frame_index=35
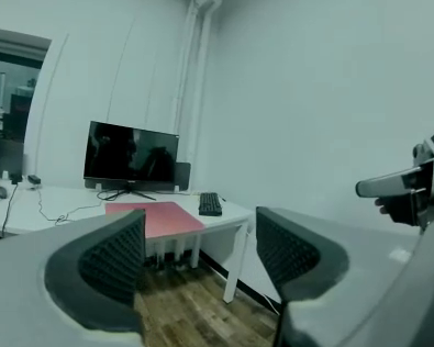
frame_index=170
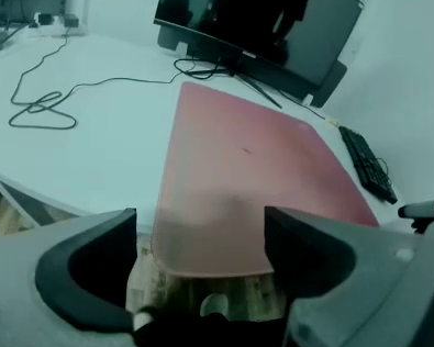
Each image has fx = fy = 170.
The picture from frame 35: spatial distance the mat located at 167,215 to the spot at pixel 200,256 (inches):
40.9
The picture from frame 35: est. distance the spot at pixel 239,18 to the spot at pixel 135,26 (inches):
43.6
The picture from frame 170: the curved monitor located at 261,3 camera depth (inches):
11.8
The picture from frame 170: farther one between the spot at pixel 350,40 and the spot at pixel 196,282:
spot at pixel 350,40
